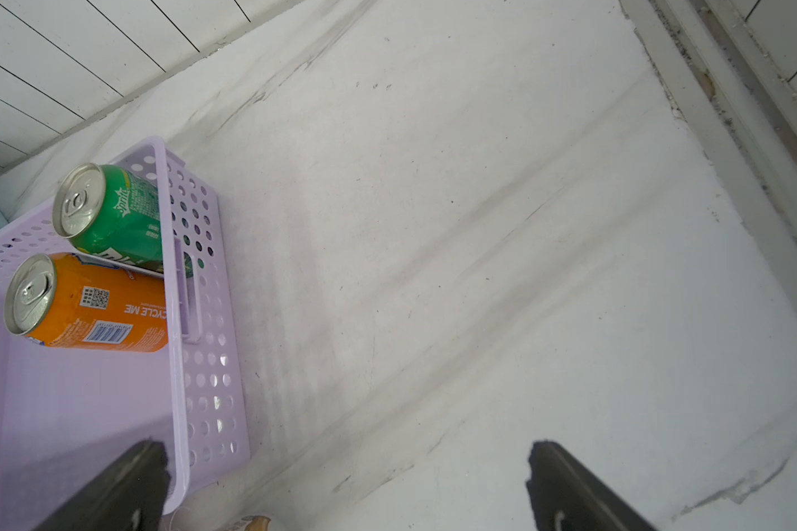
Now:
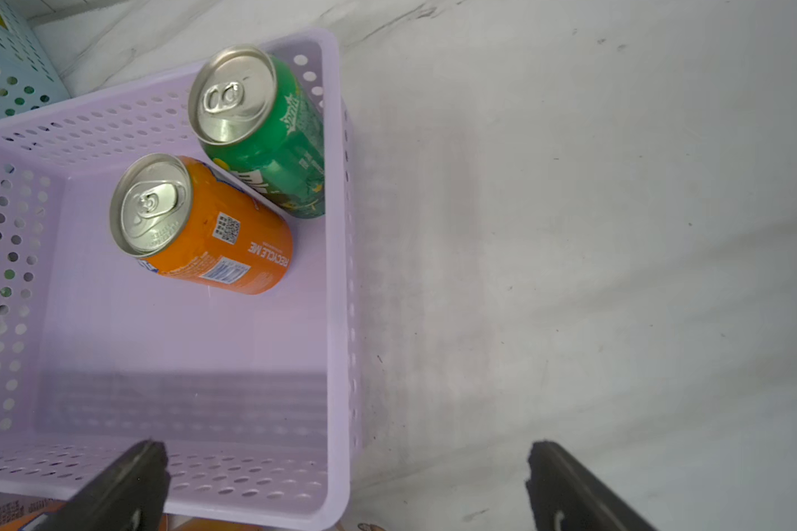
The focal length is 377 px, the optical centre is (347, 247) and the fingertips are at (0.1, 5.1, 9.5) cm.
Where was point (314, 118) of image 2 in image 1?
[153, 199]
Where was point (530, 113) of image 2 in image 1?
[337, 151]
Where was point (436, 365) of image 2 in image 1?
[297, 367]
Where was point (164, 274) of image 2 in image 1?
[52, 345]
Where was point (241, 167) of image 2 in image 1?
[97, 249]
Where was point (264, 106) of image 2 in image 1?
[99, 201]
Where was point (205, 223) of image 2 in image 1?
[71, 296]
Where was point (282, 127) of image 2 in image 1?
[116, 212]
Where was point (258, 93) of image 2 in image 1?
[95, 193]
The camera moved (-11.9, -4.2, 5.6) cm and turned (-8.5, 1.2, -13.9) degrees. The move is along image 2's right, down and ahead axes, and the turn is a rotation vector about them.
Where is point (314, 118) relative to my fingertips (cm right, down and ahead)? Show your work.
In image 1: (153, 199)
Lens distortion: small
Without the rotation = (153, 199) rotated by (8.5, -1.2, 13.9) degrees = (160, 91)
Parallax in x = 160 - 314 = -154 px
Pixels from centre = 160 - 347 = -187 px
Depth = (focal length × move right - pixels from centre × move ahead) / parallax = (377 × (-11.9) - (-187) × 5.6) / (-154) = (-4486.3 - (-1047.2)) / (-154) = -3439.1 / (-154) = 22.3 cm
Right of the camera ≈ -1.9 cm
Down from the camera ≈ -7.1 cm
From the fingertips = (right, down, depth) - fingertips = (-1.9, -7.1, 22.3) - (0.1, 5.1, 9.5) = (-2.0, -12.2, 12.8) cm
Between the fingers? no
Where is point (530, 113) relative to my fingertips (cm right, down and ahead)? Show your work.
In image 1: (337, 151)
Lens distortion: small
Without the rotation = (337, 151) rotated by (8.5, -1.2, 13.9) degrees = (360, 89)
Parallax in x = 360 - 530 = -170 px
Pixels from centre = 360 - 347 = 13 px
Depth = (focal length × move right - pixels from centre × move ahead) / parallax = (377 × (-11.9) - 13 × 5.6) / (-170) = (-4486.3 - 72.8) / (-170) = -4559.1 / (-170) = 26.8 cm
Right of the camera ≈ 13.0 cm
Down from the camera ≈ -8.9 cm
From the fingertips = (right, down, depth) - fingertips = (13.0, -8.9, 26.8) - (0.1, 5.1, 9.5) = (12.9, -14.0, 17.3) cm
Between the fingers? no
